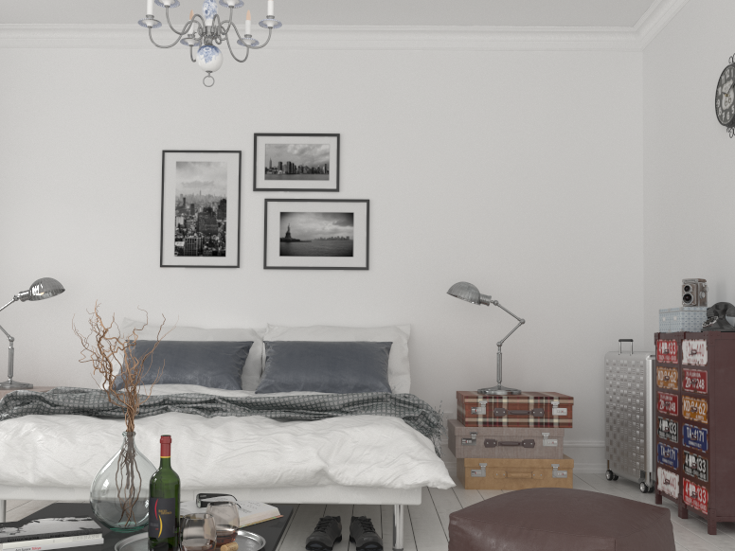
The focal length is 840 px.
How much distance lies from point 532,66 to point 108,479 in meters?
4.46

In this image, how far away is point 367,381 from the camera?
500 centimetres

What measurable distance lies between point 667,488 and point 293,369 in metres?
2.20

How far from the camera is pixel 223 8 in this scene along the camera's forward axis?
18.2 ft

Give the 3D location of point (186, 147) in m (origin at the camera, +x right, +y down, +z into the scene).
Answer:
(-1.25, -0.88, 5.83)

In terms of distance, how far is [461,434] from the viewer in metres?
4.95

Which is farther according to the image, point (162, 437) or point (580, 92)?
point (580, 92)

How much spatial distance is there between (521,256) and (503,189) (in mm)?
472

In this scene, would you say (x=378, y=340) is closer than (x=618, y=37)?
Yes

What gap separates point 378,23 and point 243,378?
2.55 m

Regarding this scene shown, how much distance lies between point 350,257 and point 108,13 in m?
2.28

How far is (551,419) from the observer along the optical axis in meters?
4.97

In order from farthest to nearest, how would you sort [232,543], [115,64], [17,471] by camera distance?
1. [115,64]
2. [17,471]
3. [232,543]

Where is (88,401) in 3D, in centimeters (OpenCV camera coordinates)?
(-128, 58, 382)

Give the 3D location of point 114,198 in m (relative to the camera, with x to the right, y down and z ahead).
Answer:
(-1.75, -0.53, 5.81)

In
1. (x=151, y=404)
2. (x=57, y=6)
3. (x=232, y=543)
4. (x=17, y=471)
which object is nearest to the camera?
(x=232, y=543)

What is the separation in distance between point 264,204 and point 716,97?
9.49 ft

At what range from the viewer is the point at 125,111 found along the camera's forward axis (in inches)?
230

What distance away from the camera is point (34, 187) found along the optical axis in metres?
5.81

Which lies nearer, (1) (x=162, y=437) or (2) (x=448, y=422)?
(1) (x=162, y=437)

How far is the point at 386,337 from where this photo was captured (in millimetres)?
5468

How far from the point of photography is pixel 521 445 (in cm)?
493

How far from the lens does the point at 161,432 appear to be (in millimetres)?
3452
